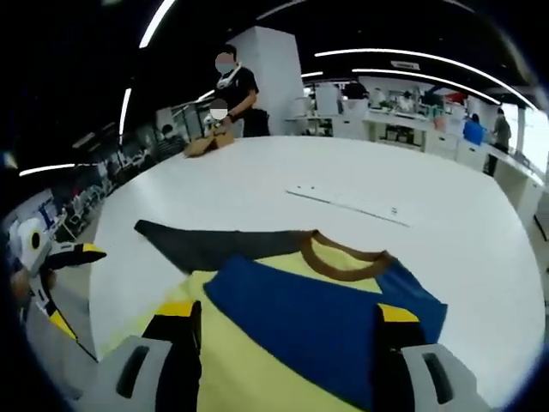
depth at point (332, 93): 1.84 m.
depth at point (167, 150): 2.13 m.
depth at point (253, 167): 0.63 m.
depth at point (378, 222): 0.30 m.
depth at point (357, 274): 0.22 m.
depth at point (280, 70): 2.33 m.
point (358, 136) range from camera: 1.91 m.
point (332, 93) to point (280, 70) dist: 1.25 m.
